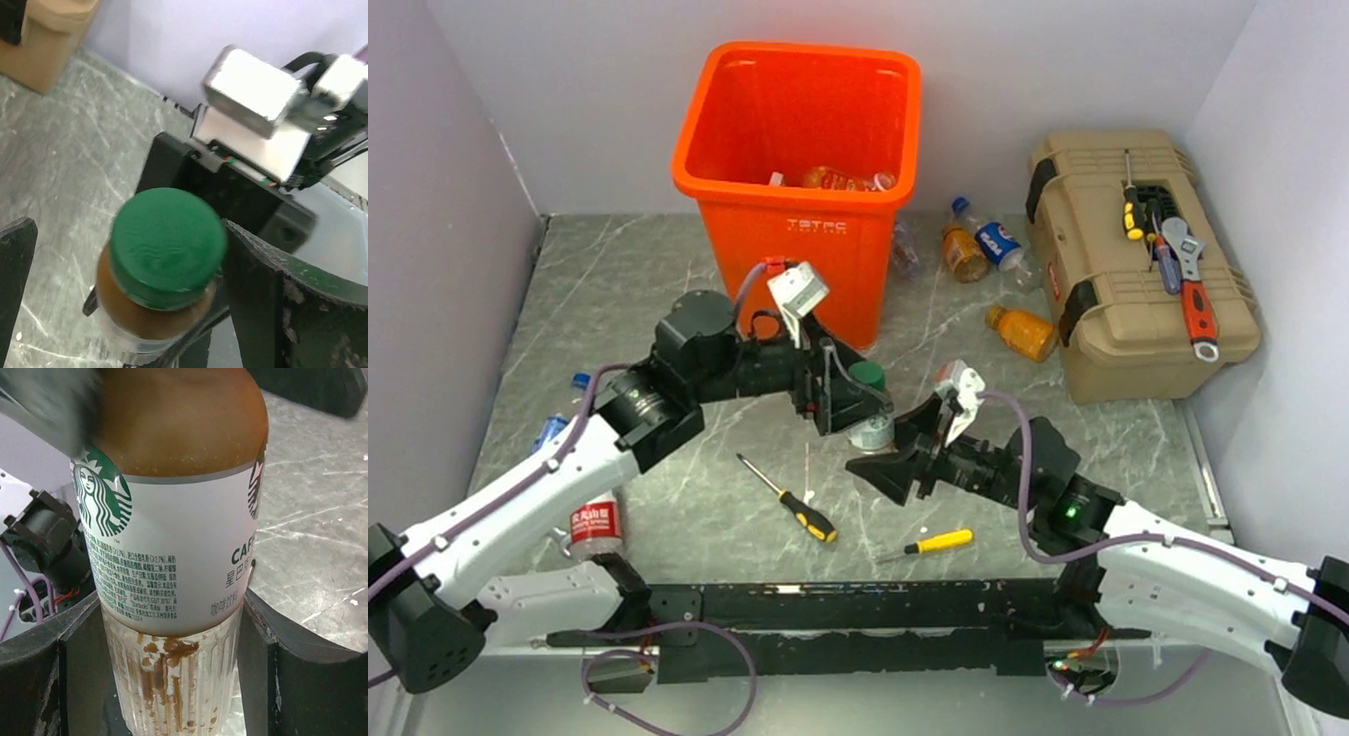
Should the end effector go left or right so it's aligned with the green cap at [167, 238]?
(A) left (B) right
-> B
